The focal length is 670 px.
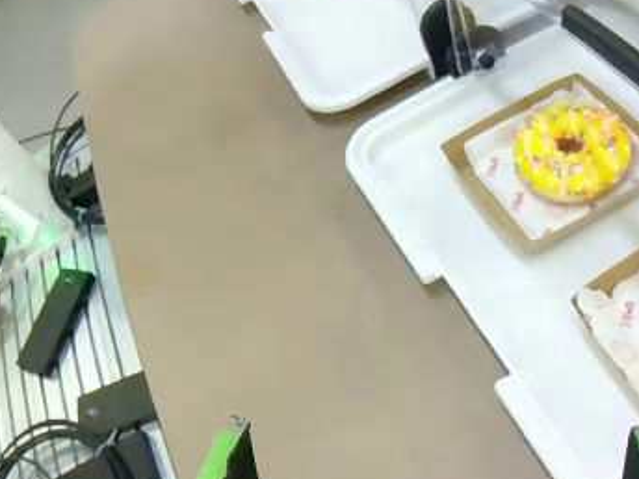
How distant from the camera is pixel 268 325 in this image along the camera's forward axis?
54.8cm

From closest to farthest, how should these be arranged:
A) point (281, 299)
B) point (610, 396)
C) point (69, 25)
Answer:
point (610, 396) < point (281, 299) < point (69, 25)

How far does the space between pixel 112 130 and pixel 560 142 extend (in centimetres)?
52.5

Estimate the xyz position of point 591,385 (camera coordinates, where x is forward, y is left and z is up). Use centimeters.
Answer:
(42.1, -18.2, -9.9)

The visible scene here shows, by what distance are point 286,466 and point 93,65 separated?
663mm

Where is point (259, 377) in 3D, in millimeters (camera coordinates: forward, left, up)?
(524, 49, -108)

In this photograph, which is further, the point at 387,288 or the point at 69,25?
the point at 69,25

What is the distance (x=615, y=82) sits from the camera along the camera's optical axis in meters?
0.550

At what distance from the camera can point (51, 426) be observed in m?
0.733

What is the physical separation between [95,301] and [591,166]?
633 millimetres

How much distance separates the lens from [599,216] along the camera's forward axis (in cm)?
48.5

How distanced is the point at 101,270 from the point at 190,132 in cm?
26.1

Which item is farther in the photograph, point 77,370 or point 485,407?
point 77,370

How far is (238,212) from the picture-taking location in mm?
631

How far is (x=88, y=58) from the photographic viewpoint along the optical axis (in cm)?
92.1

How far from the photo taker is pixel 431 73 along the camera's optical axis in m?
0.645

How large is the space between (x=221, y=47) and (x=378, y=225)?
368mm

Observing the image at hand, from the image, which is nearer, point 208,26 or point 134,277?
point 134,277

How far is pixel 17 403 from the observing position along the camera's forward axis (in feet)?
2.625

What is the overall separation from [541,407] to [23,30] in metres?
3.210

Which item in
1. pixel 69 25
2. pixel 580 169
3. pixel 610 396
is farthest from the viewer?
pixel 69 25

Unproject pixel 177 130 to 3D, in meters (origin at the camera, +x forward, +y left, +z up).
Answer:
(0.739, 0.160, 0.121)

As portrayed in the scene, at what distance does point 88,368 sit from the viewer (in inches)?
31.03
